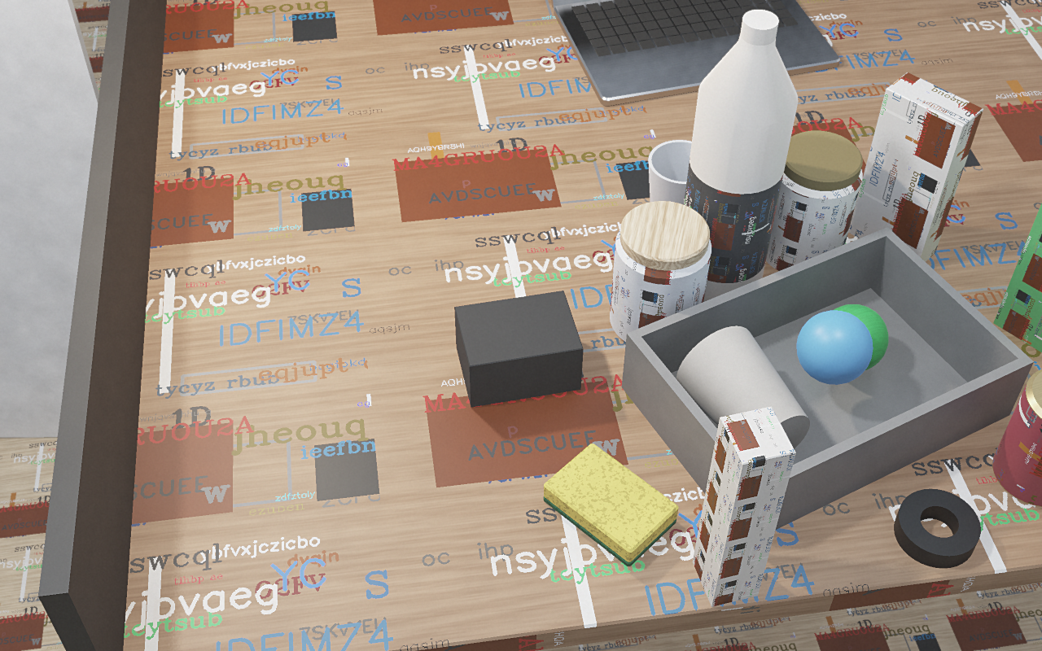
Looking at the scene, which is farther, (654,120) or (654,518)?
(654,120)

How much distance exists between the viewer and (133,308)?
1210 millimetres

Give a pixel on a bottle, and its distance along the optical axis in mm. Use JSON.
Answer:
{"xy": [742, 153], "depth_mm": 1128}

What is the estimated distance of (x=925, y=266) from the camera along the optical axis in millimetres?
1213

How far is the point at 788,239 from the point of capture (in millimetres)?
1272

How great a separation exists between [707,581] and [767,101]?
41.1 centimetres

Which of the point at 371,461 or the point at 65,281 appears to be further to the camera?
the point at 65,281

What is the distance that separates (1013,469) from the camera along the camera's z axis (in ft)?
3.620

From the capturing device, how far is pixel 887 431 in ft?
3.534

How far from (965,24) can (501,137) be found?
0.631 m

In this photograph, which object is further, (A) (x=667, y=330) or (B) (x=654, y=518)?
(A) (x=667, y=330)

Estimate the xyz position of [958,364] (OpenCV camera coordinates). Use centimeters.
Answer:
(41.5, 3.7, 121.2)

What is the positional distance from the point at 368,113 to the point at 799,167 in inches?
20.78

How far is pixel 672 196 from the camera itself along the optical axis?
1283 millimetres

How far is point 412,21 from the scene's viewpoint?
63.80 inches

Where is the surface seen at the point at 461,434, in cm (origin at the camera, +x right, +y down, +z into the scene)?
(-5.5, 10.0, 116.7)

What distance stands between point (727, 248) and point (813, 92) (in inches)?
15.88

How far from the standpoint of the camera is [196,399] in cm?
119.4
